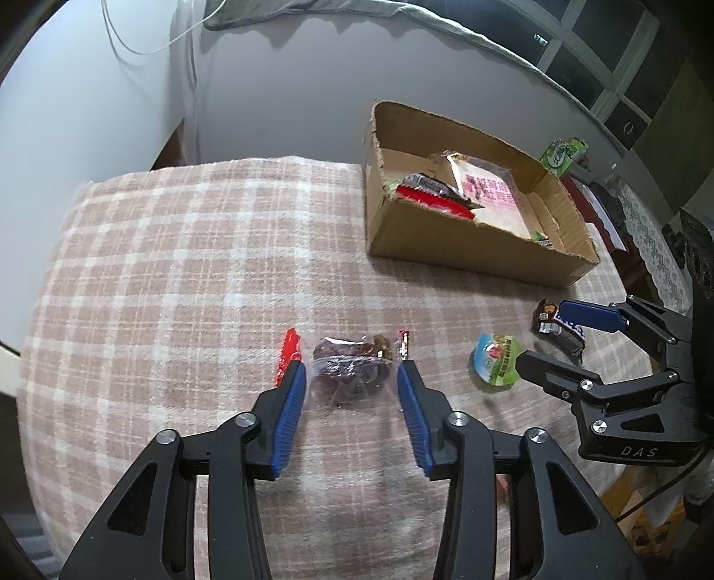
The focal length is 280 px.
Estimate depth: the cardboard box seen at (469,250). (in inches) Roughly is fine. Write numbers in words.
eight inches
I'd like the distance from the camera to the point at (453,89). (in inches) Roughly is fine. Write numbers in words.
twenty inches
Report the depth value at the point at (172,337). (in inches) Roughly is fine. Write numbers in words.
six inches
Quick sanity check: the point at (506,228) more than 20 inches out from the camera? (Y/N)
N
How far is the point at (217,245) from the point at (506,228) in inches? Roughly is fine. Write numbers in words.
ten inches
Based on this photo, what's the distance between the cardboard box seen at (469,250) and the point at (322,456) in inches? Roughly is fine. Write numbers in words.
seven inches
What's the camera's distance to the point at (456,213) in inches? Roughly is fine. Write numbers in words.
six inches
